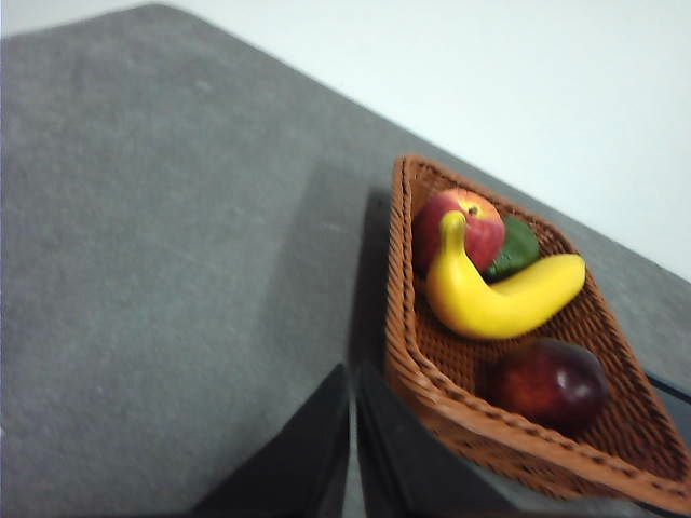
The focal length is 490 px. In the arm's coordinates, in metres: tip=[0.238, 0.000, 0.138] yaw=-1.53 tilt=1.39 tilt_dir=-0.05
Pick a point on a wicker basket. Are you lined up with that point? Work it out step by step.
Wicker basket: pixel (454, 405)
Going straight down, the gripper lands: below the image
Error right in the image ~ 0.079 m
Error up in the image ~ 0.067 m
Image right, in the arm's axes = (cos(yaw), sin(yaw)) = (cos(-1.53), sin(-1.53)) = (0.041, -0.999)
Image up, in the arm's axes = (-sin(yaw), cos(yaw)) = (0.999, 0.041)
Move = error right * image right + error up * image up = 0.079 * (0.041, -0.999) + 0.067 * (0.999, 0.041) = (0.070, -0.076) m
New position = tip + move = (0.238, 0.000) + (0.070, -0.076) = (0.308, -0.076) m
Length of the move = sqrt(0.070**2 + (-0.076)**2) = 0.103 m
Lined up (within 0.02 m)? 0.103 >= 0.02, so no
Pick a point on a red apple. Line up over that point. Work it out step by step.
Red apple: pixel (476, 216)
Going straight down, the gripper lands: below the image
Error right in the image ~ 0.117 m
Error up in the image ~ 0.239 m
Image right, in the arm's axes = (cos(yaw), sin(yaw)) = (cos(-1.53), sin(-1.53)) = (0.041, -0.999)
Image up, in the arm's axes = (-sin(yaw), cos(yaw)) = (0.999, 0.041)
Move = error right * image right + error up * image up = 0.117 * (0.041, -0.999) + 0.239 * (0.999, 0.041) = (0.244, -0.107) m
New position = tip + move = (0.238, 0.000) + (0.244, -0.107) = (0.482, -0.107) m
Length of the move = sqrt(0.244**2 + (-0.107)**2) = 0.266 m
Already lined up (within 0.02 m)? 0.266 >= 0.02, so no
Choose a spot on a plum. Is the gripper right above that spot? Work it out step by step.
Plum: pixel (550, 383)
Going straight down, the gripper lands: below the image
Error right in the image ~ 0.151 m
Error up in the image ~ 0.110 m
Image right, in the arm's axes = (cos(yaw), sin(yaw)) = (cos(-1.53), sin(-1.53)) = (0.041, -0.999)
Image up, in the arm's axes = (-sin(yaw), cos(yaw)) = (0.999, 0.041)
Move = error right * image right + error up * image up = 0.151 * (0.041, -0.999) + 0.110 * (0.999, 0.041) = (0.116, -0.146) m
New position = tip + move = (0.238, 0.000) + (0.116, -0.146) = (0.354, -0.146) m
Length of the move = sqrt(0.116**2 + (-0.146)**2) = 0.186 m
Lined up (within 0.02 m)? 0.186 >= 0.02, so no
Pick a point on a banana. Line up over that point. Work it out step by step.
Banana: pixel (491, 297)
Going straight down, the gripper lands: below the image
Error right in the image ~ 0.129 m
Error up in the image ~ 0.177 m
Image right, in the arm's axes = (cos(yaw), sin(yaw)) = (cos(-1.53), sin(-1.53)) = (0.041, -0.999)
Image up, in the arm's axes = (-sin(yaw), cos(yaw)) = (0.999, 0.041)
Move = error right * image right + error up * image up = 0.129 * (0.041, -0.999) + 0.177 * (0.999, 0.041) = (0.182, -0.122) m
New position = tip + move = (0.238, 0.000) + (0.182, -0.122) = (0.420, -0.122) m
Length of the move = sqrt(0.182**2 + (-0.122)**2) = 0.219 m
Already lined up (within 0.02 m)? 0.219 >= 0.02, so no
